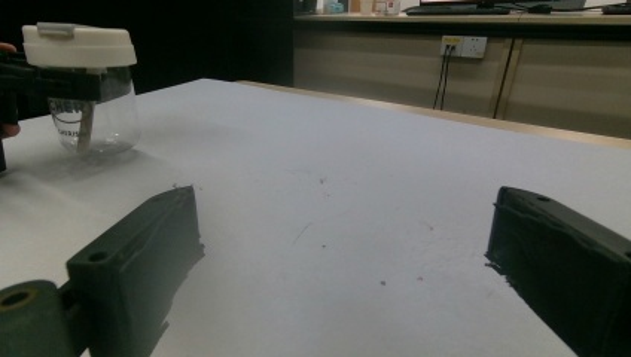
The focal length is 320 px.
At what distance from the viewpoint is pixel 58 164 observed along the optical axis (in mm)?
336

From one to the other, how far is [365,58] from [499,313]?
152.7 centimetres

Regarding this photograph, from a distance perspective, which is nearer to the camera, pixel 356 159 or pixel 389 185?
pixel 389 185

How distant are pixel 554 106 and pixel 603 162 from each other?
1198 mm

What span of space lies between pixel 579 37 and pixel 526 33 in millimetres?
168

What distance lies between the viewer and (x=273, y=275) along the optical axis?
19.3cm

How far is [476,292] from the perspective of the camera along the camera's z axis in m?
0.179

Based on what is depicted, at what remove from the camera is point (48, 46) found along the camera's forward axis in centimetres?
26.3

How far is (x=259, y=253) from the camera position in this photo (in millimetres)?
211

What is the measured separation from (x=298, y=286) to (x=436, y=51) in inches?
56.98

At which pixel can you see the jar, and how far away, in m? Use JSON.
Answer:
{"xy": [113, 121], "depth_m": 0.307}

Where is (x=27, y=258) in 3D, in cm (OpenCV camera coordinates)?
(-18.8, 5.3, 21.0)

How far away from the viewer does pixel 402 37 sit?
1.429 meters

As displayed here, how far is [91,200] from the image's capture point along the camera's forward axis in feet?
0.894

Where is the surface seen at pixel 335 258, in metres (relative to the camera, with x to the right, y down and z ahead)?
(0.013, 0.051, 0.205)

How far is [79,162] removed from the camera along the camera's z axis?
33.7 centimetres

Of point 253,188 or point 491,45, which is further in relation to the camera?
point 491,45
